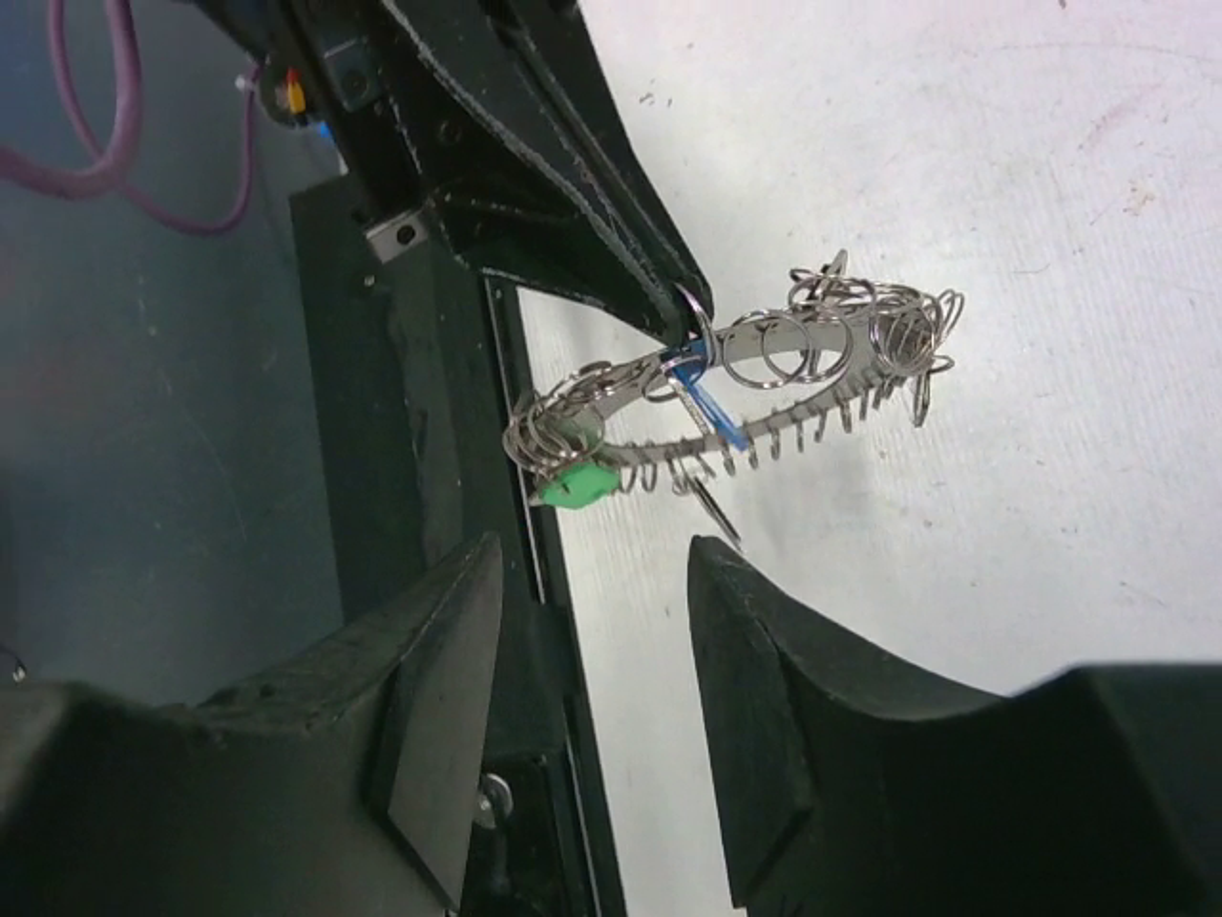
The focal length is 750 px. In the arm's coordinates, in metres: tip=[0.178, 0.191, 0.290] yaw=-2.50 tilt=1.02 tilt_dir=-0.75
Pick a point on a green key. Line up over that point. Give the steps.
Green key: pixel (587, 482)
Going straight down, the gripper lands at: (741, 554)
Gap right in the picture ≈ -0.018 m
Gap up in the picture ≈ 0.019 m
Picture right, in the arm's axes = (cos(yaw), sin(yaw)) = (cos(-2.50), sin(-2.50)) = (-0.801, -0.598)
Picture up, in the arm's axes = (-sin(yaw), cos(yaw)) = (0.598, -0.801)
Move = gap right × picture right + gap up × picture up = -0.018 × (-0.801, -0.598) + 0.019 × (0.598, -0.801) = (0.026, -0.004) m
New position = tip + move = (0.178, 0.191) + (0.026, -0.004) = (0.204, 0.187) m
Distance to move = √(0.026² + (-0.004)²) = 0.026 m
Lined up to begin with (within 0.02 m)? 0.026 ≥ 0.02, so no
